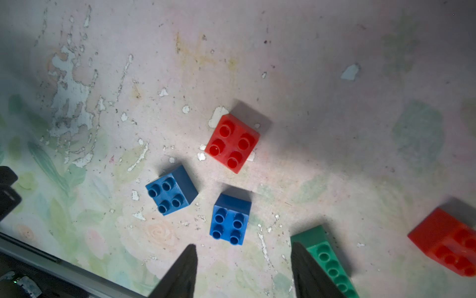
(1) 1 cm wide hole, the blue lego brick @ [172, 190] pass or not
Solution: no
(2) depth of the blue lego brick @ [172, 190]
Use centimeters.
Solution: 14.9
